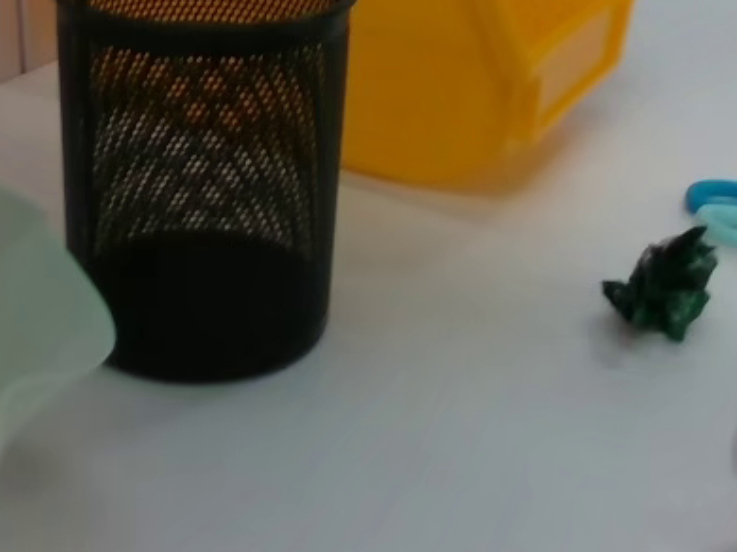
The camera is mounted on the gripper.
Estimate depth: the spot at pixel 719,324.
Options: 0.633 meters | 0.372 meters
0.372 meters
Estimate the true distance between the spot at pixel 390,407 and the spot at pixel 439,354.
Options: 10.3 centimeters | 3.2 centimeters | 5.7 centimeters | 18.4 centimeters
3.2 centimeters
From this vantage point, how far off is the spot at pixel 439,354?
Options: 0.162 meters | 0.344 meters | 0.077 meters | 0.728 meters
0.344 meters
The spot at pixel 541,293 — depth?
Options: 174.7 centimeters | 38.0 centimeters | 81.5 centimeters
38.0 centimeters
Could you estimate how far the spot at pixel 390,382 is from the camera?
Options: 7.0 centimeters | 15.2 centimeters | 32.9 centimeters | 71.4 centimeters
32.9 centimeters
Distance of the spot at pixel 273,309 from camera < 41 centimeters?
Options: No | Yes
Yes
